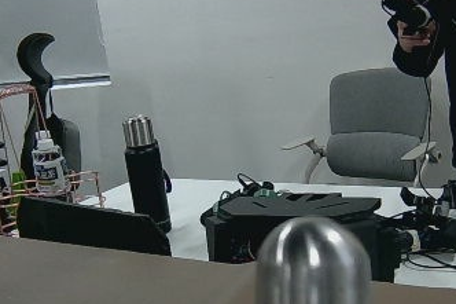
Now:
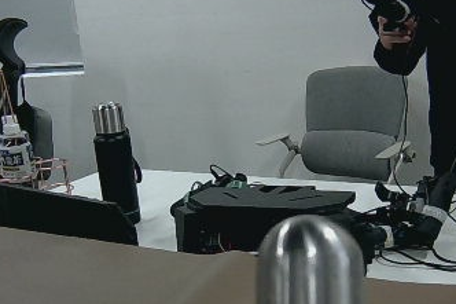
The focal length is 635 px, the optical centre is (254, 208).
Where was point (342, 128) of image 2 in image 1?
[366, 131]
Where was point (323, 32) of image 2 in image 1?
[345, 35]
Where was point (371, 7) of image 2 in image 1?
[391, 13]
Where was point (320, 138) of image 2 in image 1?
[345, 141]
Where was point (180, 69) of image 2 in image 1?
[204, 77]
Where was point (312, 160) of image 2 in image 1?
[337, 163]
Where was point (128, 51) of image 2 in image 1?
[153, 61]
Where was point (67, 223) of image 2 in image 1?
[103, 235]
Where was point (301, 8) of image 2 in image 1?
[322, 13]
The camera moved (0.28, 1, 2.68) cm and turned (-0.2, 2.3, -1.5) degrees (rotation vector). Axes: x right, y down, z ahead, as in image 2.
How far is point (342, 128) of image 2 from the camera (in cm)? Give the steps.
In image 1: (366, 131)
Lens distortion: small
Corrected for the turn = (366, 131) rotated by (0.2, -2.3, 1.5) degrees = (342, 132)
Parallax in y = 132 − 128 = 4 px, too small to triangulate
Estimated depth ≈ 258.3 cm
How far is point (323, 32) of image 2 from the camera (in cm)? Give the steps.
In image 1: (345, 35)
Lens distortion: small
Corrected for the turn = (345, 35) rotated by (0.2, -2.3, 1.5) degrees = (324, 36)
Parallax in y = 36 − 32 = 4 px, too small to triangulate
Estimated depth ≈ 266.0 cm
